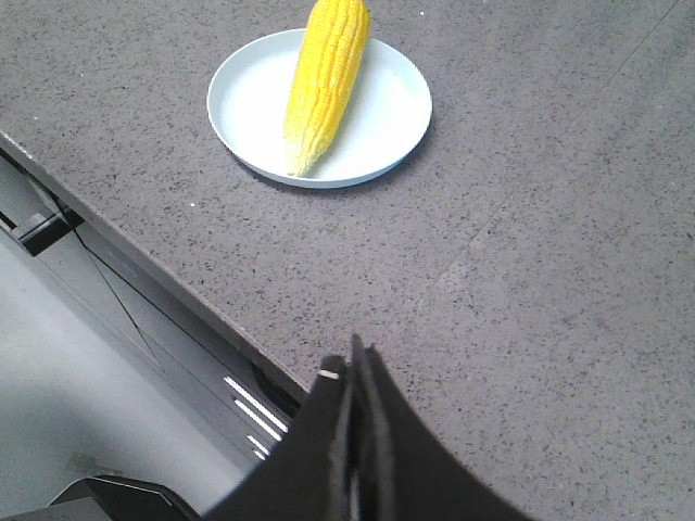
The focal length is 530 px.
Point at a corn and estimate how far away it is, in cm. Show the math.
Location: (337, 33)
Opposite edges: (294, 79), (349, 93)
Size in the image = √((349 - 294)² + (93 - 79)²) = 57 px
True size ≈ 4.5 cm
Distance = focal length · true size / size in the image = 530 · 4.5 / 57 = 41.8 cm
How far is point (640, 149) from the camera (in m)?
0.454
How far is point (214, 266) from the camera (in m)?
0.371
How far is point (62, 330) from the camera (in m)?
1.230
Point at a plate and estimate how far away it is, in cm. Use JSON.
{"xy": [387, 116], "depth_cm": 45.4}
